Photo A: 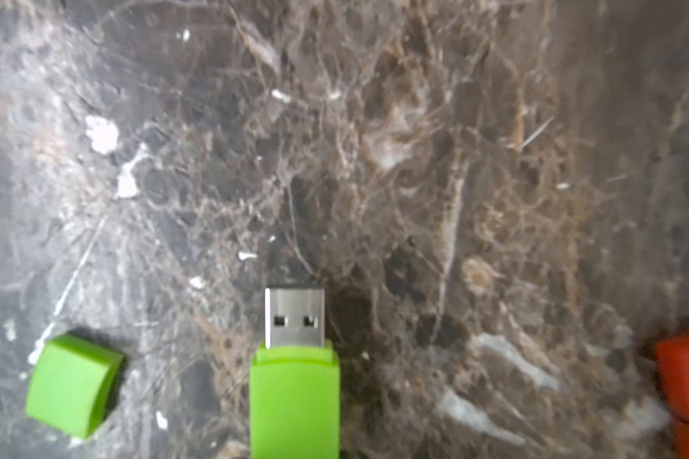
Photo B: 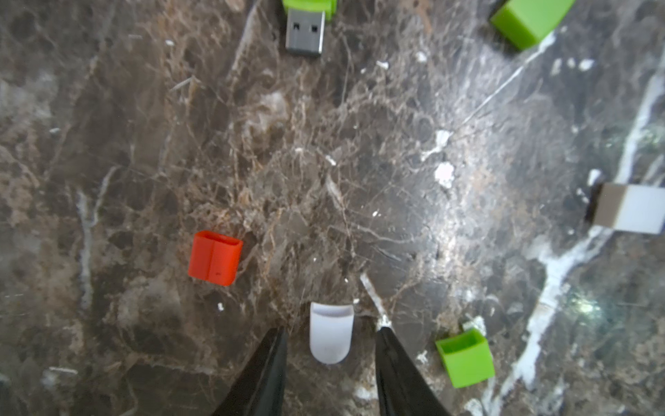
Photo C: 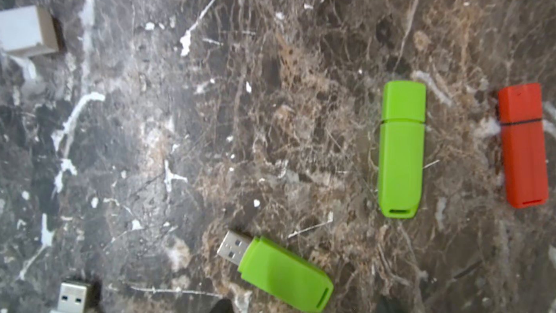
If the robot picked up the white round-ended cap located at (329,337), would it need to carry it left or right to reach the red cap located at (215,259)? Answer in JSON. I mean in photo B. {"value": "left"}
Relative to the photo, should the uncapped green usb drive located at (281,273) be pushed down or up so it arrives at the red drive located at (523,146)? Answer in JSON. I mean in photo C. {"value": "up"}
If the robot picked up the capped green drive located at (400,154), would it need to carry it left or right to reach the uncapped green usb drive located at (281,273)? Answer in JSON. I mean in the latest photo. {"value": "left"}
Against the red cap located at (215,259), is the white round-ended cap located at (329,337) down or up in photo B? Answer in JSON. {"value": "down"}
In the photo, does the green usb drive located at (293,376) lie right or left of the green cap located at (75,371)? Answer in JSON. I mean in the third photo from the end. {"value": "right"}
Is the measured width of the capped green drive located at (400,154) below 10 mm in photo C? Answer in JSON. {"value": false}
